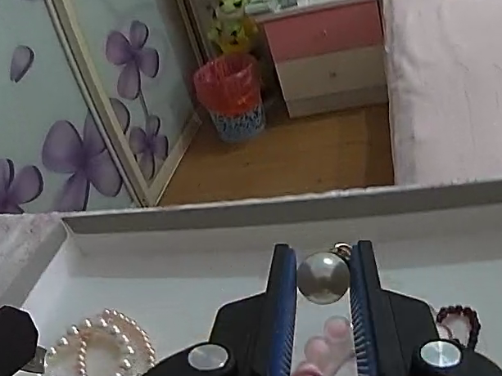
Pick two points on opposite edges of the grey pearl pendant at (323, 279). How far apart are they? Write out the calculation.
Real span ≈ 1.4 cm
Edge pixels: (323, 251), (323, 304)
Span in pixels = 304 - 251 = 53 px
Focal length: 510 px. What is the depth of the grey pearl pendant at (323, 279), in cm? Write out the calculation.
Distance = focal length · real span / span in pixels = 510 · 1.4 / 53 = 13.5 cm
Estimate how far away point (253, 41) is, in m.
2.009
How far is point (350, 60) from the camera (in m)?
1.880
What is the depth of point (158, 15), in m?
1.936
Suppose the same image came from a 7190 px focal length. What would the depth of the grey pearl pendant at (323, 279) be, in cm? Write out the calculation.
Distance = focal length · real span / span in pixels = 7190 · 1.4 / 53 = 189.9 cm
